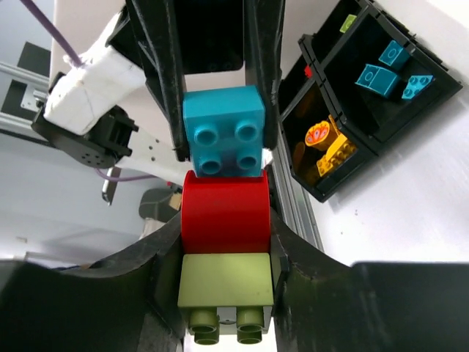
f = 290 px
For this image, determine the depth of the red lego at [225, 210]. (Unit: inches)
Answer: 4.2 inches
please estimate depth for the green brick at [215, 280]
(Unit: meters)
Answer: 0.097 meters
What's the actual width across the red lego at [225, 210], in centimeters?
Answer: 3.2 centimeters
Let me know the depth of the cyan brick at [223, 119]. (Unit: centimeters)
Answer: 11.1 centimeters
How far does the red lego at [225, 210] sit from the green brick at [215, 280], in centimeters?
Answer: 2.4 centimeters
